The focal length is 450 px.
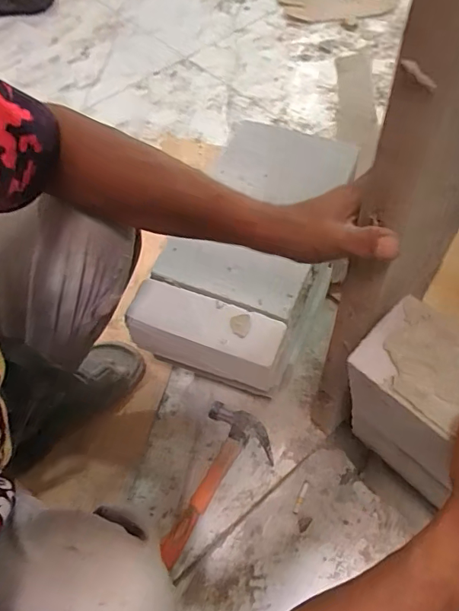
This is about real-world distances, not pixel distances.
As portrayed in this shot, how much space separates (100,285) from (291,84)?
0.917m

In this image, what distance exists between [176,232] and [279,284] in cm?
20.0

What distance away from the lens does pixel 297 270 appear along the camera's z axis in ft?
1.971

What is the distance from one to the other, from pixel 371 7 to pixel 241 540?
143.5cm

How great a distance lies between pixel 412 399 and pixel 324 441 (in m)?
0.393

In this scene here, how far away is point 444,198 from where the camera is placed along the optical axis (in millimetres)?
312

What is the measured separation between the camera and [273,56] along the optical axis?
50.34 inches

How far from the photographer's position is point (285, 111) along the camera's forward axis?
116.6cm

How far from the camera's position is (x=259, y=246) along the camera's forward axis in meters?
0.405

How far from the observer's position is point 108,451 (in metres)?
0.705

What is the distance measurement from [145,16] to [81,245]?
3.926ft

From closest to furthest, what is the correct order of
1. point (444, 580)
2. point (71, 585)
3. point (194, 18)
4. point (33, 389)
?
point (444, 580) → point (71, 585) → point (33, 389) → point (194, 18)

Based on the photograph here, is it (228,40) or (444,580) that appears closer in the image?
(444,580)

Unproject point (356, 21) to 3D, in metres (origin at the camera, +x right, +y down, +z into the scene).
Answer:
(0.356, -0.760, 1.338)

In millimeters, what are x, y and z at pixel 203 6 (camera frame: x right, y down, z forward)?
(-63, -831, 1438)

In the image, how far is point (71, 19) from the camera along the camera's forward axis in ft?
4.668

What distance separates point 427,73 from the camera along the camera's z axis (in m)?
0.236

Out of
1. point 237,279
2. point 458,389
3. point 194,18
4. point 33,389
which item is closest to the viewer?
point 458,389

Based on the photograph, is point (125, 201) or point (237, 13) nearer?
point (125, 201)

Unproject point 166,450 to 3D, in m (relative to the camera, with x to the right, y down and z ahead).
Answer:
(-0.099, 0.236, 0.704)

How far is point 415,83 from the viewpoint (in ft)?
0.802

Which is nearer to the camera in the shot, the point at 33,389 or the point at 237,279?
the point at 33,389

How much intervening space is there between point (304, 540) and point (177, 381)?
0.330 m
